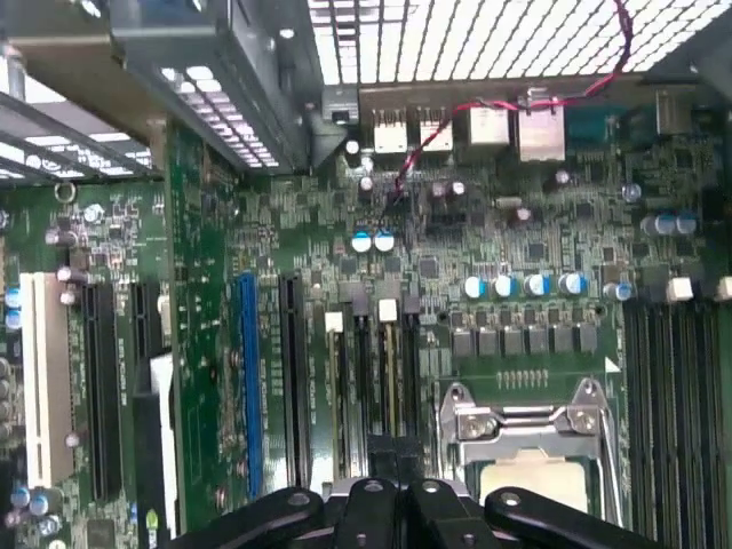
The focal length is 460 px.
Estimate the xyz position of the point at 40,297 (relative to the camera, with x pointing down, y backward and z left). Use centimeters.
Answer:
(0.7, -17.9, 12.9)

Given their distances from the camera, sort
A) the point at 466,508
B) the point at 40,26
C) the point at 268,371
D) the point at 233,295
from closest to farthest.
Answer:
the point at 40,26, the point at 466,508, the point at 233,295, the point at 268,371

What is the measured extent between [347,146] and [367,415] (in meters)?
0.111

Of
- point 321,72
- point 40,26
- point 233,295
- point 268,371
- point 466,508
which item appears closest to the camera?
point 40,26

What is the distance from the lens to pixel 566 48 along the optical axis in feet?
0.439

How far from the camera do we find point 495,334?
0.186 meters

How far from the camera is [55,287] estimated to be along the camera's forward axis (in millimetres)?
183

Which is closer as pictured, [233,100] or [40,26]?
[40,26]

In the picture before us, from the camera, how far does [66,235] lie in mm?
188

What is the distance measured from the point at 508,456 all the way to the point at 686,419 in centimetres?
7.7

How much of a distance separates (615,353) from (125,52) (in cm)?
20.0

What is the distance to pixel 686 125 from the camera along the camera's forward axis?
167mm

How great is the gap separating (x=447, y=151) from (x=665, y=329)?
117mm

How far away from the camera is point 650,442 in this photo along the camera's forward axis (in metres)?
0.189

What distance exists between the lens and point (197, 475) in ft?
0.430

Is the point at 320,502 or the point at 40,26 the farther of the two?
the point at 320,502

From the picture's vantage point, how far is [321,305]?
19.1 centimetres

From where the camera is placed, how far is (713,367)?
0.188 m

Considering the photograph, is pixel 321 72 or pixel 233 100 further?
pixel 321 72

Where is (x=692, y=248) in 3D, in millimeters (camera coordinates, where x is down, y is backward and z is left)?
(-14, -190, -139)

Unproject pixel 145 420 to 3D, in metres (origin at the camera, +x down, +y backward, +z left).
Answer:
(0.038, -0.123, 0.060)

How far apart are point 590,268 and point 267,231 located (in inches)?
5.42

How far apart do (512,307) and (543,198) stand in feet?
0.157
